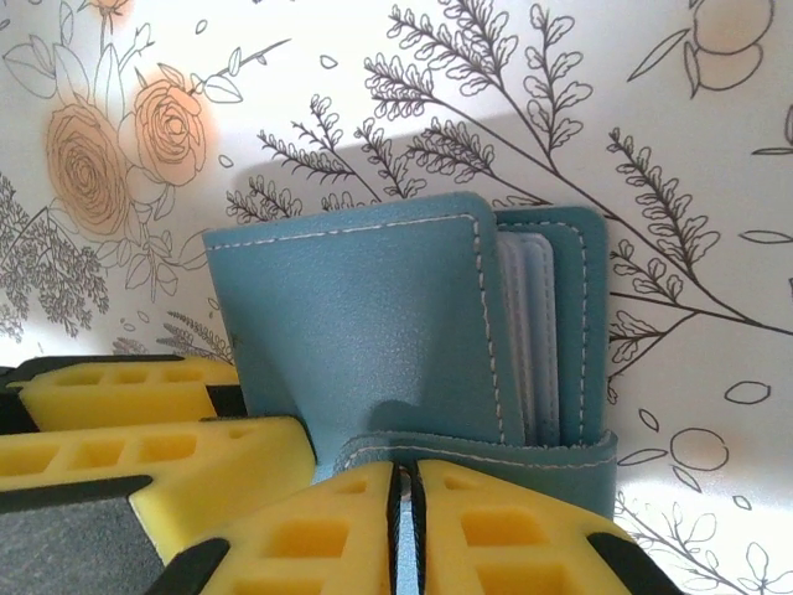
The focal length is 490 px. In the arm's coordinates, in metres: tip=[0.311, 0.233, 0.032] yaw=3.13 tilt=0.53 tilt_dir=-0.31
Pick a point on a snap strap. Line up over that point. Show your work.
Snap strap: at (496, 453)
Going straight down, the gripper lands at: (449, 428)
Offset right in the picture ≈ 0.017 m
Offset up in the picture ≈ 0.009 m, ignoring height (the point only appears below the landing spot because of the viewpoint)
Picture right, in the arm's axes = (cos(yaw), sin(yaw)) = (cos(3.13), sin(3.13)) = (-1.000, 0.012)
Picture up, in the arm's axes = (-sin(yaw), cos(yaw)) = (-0.012, -1.000)
Move = offset right × picture right + offset up × picture up = 0.017 × (-1.000, 0.012) + 0.009 × (-0.012, -1.000) = (-0.017, -0.009) m
Target = tip + move = (0.311, 0.233) + (-0.017, -0.009) = (0.294, 0.224) m
Length of the move = √((-0.017)² + (-0.009)²) = 0.019 m
Lined up before moving (within 0.02 m)? 0.019 < 0.02, so yes
